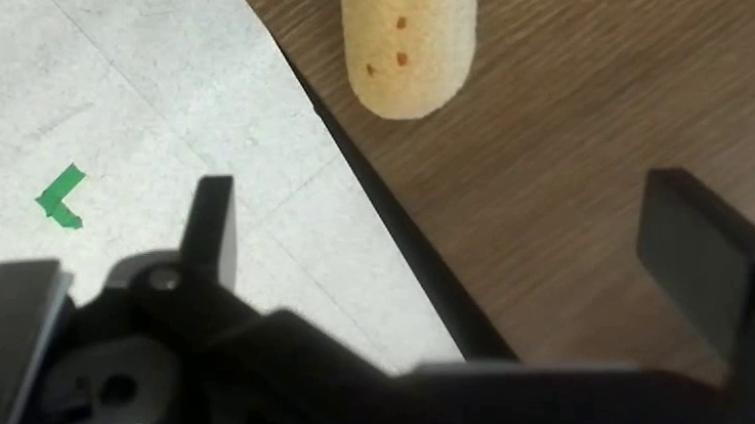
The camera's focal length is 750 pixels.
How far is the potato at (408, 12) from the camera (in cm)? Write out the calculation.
Real size ≈ 3.8 cm
Edge pixels: (342, 11), (475, 13)
Size in the image = sqrt((475 - 342)^2 + (13 - 11)^2) = 133 px
Distance = focal length * real size / size in the image = 750 * 3.8 / 133 = 21.4 cm
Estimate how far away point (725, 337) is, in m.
0.130
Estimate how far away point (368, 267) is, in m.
1.022
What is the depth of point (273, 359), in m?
0.089
